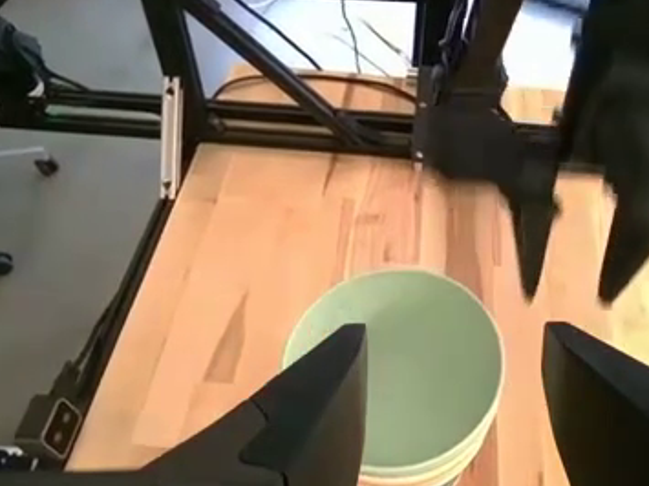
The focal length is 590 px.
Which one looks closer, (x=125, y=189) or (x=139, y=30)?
(x=125, y=189)

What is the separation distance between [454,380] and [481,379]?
1.09 inches

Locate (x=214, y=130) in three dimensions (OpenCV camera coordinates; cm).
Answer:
(-14.8, -15.6, 85.3)

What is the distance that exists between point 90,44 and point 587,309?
8.295 ft

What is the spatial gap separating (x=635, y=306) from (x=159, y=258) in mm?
562

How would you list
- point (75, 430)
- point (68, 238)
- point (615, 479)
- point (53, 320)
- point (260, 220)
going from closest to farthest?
point (615, 479)
point (75, 430)
point (260, 220)
point (53, 320)
point (68, 238)

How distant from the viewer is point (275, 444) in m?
0.06

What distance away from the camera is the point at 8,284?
1800 millimetres

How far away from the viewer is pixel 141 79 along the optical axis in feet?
8.07

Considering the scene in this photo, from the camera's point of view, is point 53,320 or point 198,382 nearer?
point 198,382

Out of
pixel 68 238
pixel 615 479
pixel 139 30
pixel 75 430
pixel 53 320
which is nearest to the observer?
pixel 615 479

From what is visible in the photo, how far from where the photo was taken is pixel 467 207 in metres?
0.76

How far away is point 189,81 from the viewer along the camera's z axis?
0.79 m

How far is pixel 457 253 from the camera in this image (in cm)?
71.3

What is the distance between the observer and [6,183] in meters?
2.06

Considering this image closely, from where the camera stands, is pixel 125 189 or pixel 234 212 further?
pixel 125 189

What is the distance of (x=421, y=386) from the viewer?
1.393ft

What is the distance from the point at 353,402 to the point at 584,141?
0.24 meters

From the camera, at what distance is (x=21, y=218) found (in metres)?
1.96

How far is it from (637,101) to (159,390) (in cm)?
52.2

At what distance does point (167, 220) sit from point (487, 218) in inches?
15.90

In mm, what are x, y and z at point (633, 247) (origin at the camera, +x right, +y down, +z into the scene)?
(171, 2, 308)

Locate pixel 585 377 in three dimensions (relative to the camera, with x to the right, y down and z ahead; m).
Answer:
(0.037, 0.019, 0.081)
